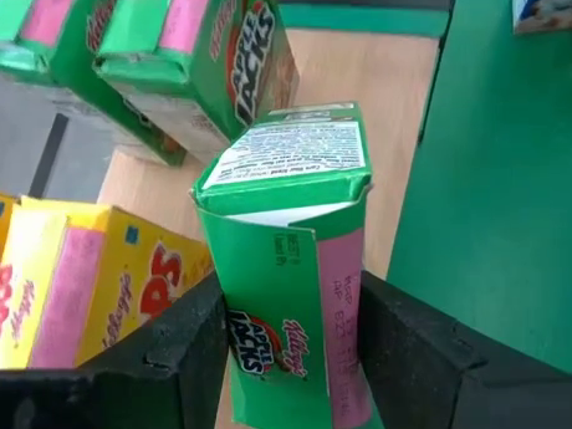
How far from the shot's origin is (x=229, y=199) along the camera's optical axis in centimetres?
7.8

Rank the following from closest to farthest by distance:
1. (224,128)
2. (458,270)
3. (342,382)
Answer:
(342,382)
(224,128)
(458,270)

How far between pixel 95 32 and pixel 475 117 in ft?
1.073

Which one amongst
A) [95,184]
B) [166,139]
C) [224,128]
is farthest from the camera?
[95,184]

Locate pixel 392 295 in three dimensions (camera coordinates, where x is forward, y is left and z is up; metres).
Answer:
(0.090, -0.023, -0.018)

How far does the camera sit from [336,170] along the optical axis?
0.079 m

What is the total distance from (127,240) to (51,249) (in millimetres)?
24

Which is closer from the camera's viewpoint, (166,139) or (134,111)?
(134,111)

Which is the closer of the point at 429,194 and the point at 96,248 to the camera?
the point at 96,248

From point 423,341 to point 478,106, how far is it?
0.361 m

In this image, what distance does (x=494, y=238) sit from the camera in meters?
0.348

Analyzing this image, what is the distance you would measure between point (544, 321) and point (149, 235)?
317 mm

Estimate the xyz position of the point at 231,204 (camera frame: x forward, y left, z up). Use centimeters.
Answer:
(7.8, 1.1, 0.2)

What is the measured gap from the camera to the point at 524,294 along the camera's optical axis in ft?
1.096

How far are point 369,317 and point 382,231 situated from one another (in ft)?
0.452

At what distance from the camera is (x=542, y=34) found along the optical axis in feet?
1.237

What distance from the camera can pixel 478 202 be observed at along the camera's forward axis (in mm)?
358

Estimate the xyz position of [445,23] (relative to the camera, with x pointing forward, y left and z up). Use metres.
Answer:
(0.222, -0.085, 0.103)

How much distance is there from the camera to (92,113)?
0.183 metres

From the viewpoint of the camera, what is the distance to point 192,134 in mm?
182

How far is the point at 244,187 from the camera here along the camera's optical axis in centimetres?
7.8

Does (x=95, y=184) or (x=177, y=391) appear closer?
(x=177, y=391)

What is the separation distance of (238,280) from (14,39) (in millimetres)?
135
